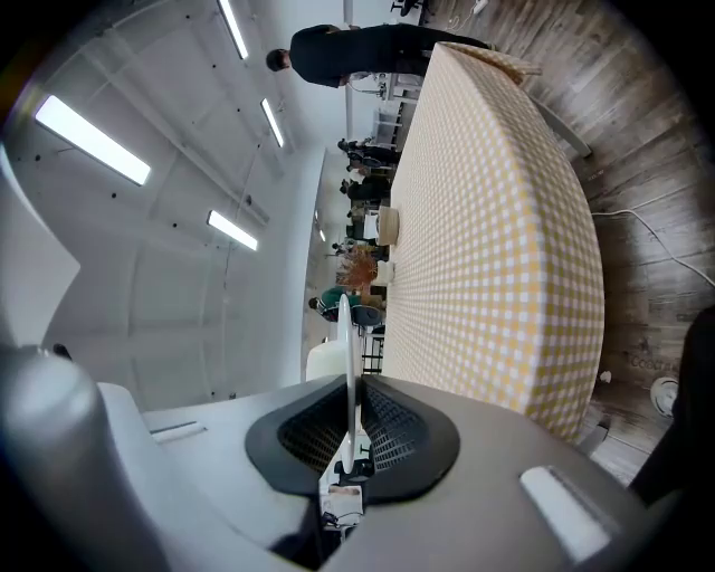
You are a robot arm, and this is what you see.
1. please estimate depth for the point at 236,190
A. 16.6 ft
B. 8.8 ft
B. 8.8 ft
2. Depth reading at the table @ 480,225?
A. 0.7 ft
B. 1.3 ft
A. 0.7 ft
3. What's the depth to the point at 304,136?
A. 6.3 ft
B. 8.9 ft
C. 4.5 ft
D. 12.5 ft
D. 12.5 ft
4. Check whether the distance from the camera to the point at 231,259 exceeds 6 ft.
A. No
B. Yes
B. Yes
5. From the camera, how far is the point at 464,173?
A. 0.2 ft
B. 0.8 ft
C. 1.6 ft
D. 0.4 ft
B. 0.8 ft
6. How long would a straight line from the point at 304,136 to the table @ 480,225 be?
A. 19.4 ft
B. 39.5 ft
A. 19.4 ft
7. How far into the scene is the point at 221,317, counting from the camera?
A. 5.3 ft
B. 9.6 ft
B. 9.6 ft
